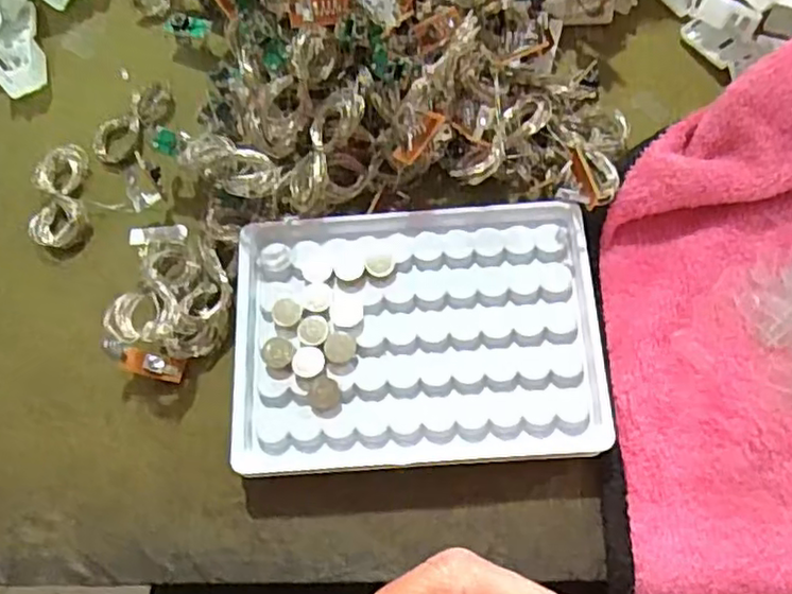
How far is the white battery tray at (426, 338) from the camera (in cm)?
25.8
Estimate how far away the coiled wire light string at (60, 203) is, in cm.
29.2
